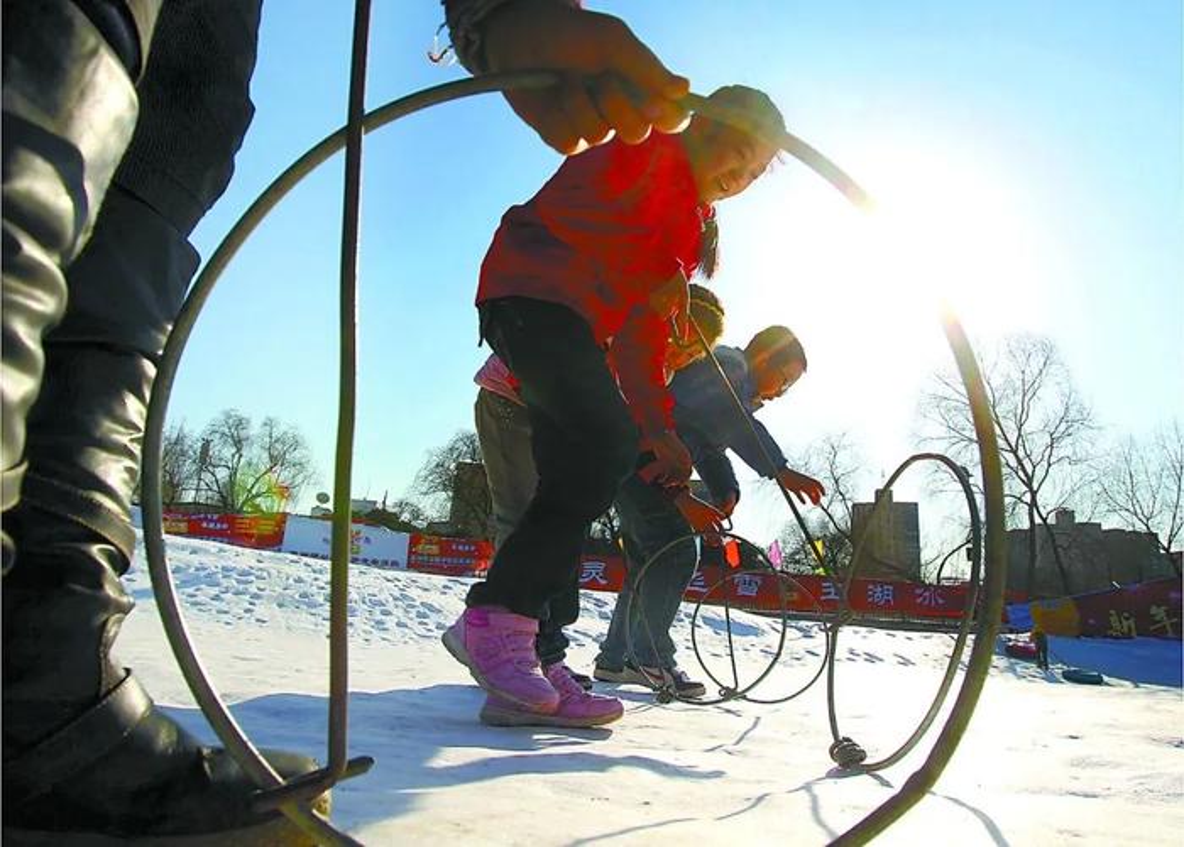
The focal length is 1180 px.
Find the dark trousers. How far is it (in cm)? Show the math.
Position in the image: (557, 447)
Edge pixels: (547, 616), (564, 308)
Size in the image = √((564 - 547)² + (616 - 308)²) = 308 px
Real size ≈ 53.6 cm
Distance = focal length × real size / size in the image = 1180 × 53.6 / 308 = 205.4 cm
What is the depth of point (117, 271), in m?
1.224
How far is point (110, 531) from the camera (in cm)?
117.2
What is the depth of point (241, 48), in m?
1.349
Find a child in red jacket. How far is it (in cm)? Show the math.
Position in the image: (575, 345)
Edge pixels: (489, 690), (718, 92)
Size in the image = √((718 - 489)² + (690 - 92)²) = 640 px
Real size ≈ 113.8 cm
Distance = focal length × real size / size in the image = 1180 × 113.8 / 640 = 209.8 cm
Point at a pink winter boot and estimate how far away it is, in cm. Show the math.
Position in the image: (567, 709)
Edge pixels: (481, 712), (619, 702)
Size in the image = √((619 - 481)² + (712 - 702)²) = 138 px
Real size ≈ 24.2 cm
Distance = focal length × real size / size in the image = 1180 × 24.2 / 138 = 206.9 cm
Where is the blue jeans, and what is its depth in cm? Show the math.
Position in the image: (657, 580)
Edge pixels: (640, 663), (657, 487)
Size in the image = √((657 - 640)² + (663 - 487)²) = 177 px
Real size ≈ 47.7 cm
Distance = focal length × real size / size in the image = 1180 × 47.7 / 177 = 318.0 cm
